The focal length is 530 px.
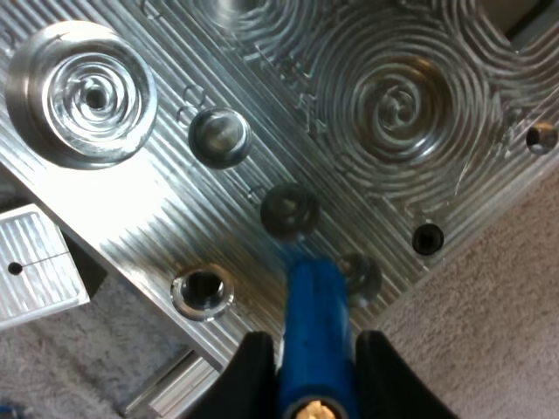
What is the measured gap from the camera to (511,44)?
16.2 cm

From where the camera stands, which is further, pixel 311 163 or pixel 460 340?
pixel 460 340

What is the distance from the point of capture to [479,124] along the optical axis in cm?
16.5

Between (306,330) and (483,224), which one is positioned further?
(483,224)

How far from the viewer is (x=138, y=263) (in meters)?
0.162

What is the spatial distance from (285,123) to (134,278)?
0.066 metres

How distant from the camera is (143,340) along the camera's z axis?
227 mm

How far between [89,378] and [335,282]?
0.464 feet

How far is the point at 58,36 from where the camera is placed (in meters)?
0.148

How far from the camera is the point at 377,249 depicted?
0.170 meters

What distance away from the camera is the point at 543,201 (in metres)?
0.235

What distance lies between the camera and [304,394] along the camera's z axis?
87 mm

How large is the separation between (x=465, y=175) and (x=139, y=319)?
0.143 m

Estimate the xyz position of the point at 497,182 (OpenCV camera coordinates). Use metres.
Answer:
(0.067, -0.011, 0.170)

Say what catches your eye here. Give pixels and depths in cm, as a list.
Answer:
- fixture (393, 114): 16.3 cm
- blue cylinder (314, 319): 11.3 cm

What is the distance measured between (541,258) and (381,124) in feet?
0.410

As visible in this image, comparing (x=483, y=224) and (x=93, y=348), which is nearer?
(x=483, y=224)

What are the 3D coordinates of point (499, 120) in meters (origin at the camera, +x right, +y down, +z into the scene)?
(0.066, -0.030, 0.166)
